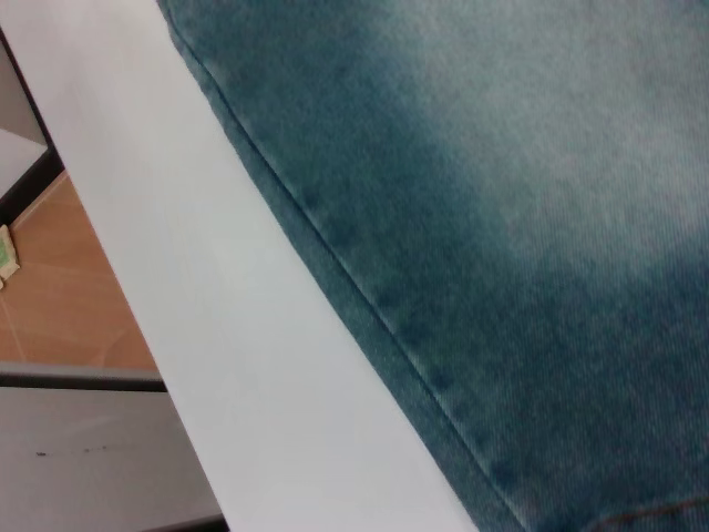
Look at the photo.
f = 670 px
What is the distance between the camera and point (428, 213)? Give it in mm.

roughly 233mm

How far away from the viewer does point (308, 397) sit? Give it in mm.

roughly 245mm

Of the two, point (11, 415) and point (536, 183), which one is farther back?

point (11, 415)

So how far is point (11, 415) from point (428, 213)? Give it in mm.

roughly 400mm

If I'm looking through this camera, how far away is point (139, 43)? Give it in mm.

roughly 316mm

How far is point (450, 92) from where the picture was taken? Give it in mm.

roughly 238mm

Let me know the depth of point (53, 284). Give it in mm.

roughly 1368mm

